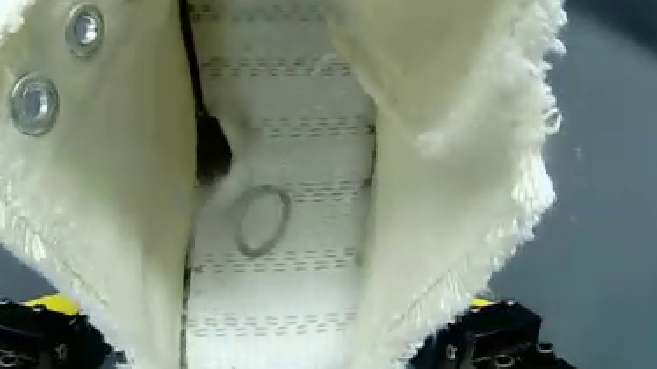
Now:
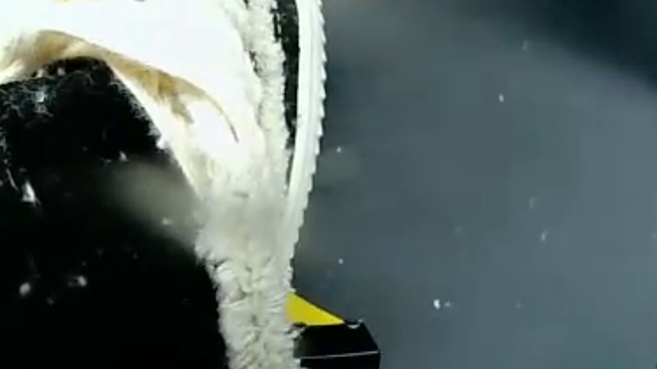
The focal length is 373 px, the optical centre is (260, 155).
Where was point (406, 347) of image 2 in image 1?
hidden
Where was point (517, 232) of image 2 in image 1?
[558, 146]
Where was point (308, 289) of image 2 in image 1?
hidden
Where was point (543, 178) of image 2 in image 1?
[567, 101]
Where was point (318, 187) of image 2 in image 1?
hidden
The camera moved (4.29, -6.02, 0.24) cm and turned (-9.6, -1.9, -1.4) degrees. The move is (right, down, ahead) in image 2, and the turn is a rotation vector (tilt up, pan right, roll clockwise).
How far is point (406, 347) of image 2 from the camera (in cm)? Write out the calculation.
Same point in image 1: hidden, so can't triangulate
Estimated depth ~ 14.0 cm
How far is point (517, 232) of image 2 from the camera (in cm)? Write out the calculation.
Same point in image 1: (558, 146)
Lens distortion: too large to triangulate
Estimated depth ~ 13.7 cm
